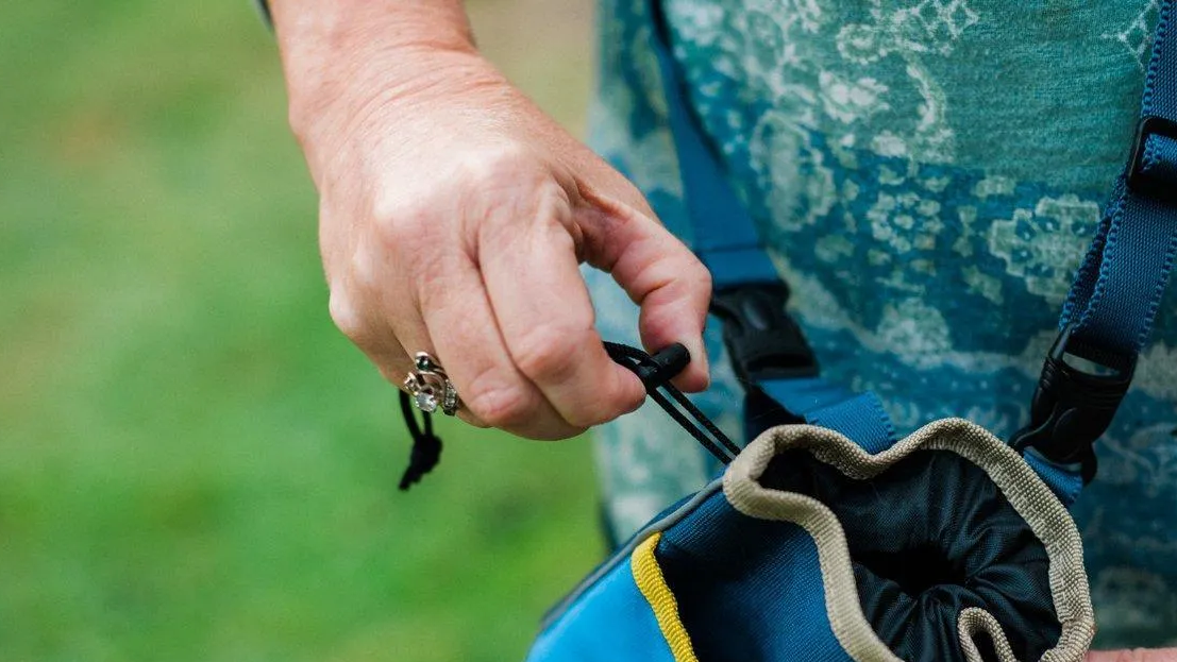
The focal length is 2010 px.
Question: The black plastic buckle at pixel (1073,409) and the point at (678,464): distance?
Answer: 7.1 inches

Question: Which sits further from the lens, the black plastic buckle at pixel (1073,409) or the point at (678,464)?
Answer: The point at (678,464)

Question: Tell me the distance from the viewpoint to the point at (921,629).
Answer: 21.4 inches

